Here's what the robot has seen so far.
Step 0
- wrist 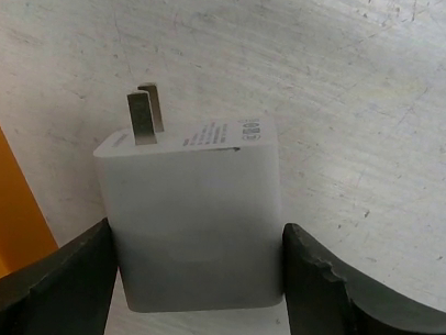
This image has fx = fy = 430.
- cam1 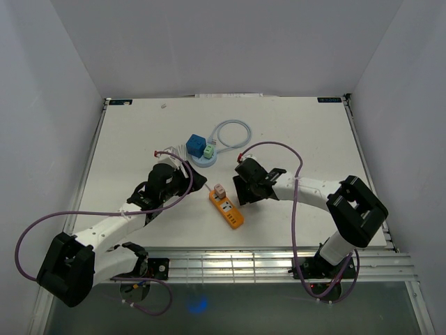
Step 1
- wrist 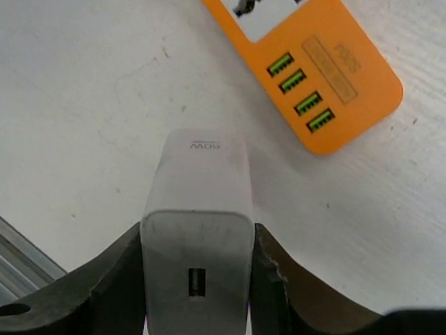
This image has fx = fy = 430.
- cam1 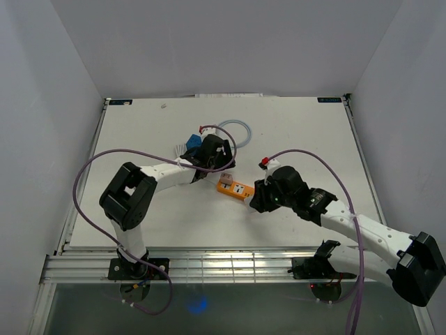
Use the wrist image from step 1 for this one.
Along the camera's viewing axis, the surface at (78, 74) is 0.267 m out.
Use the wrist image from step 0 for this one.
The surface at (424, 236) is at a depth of 0.159 m.
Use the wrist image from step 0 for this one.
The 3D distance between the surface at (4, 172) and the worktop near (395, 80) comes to 0.135 m.
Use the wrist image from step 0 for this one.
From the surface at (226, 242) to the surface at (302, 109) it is 0.052 m.
